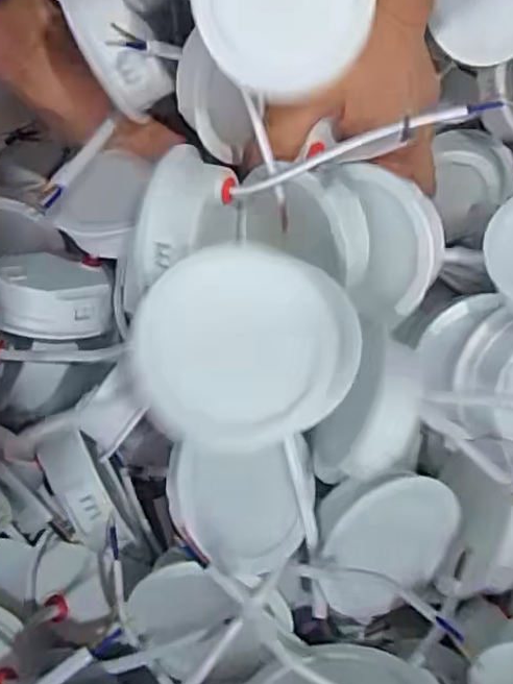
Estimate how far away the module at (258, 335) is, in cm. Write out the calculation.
Endpoints: (128, 348), (361, 348)
True size ≈ 8.6 cm
Size in pixels = 361 - 128 = 233 px
Focal length ≈ 660 px
Distance from the camera = focal length * true size / size in pixels = 660 * 8.6 / 233 = 24.4 cm
